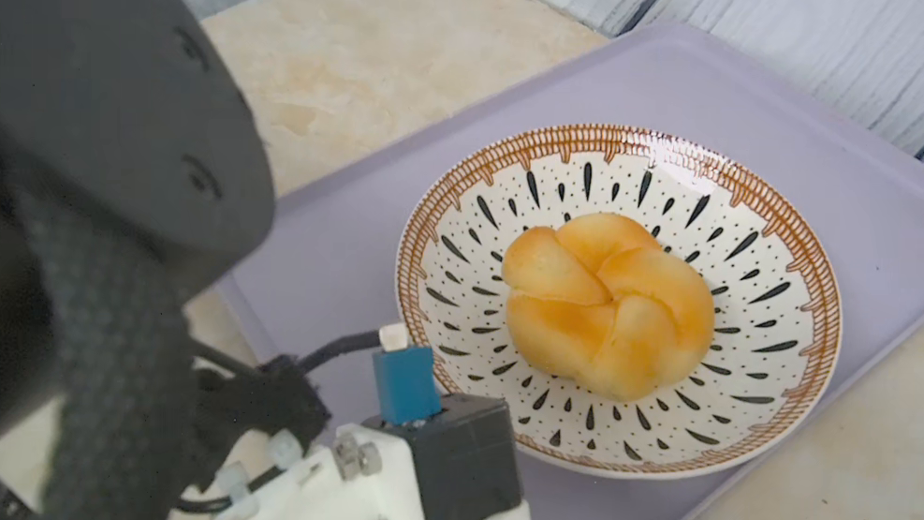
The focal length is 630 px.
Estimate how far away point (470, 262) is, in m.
0.310
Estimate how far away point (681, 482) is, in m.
0.264
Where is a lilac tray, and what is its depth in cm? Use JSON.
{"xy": [907, 234], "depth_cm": 34.1}
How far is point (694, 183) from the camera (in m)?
0.329
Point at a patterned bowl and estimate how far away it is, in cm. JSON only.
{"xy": [546, 176], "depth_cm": 33.8}
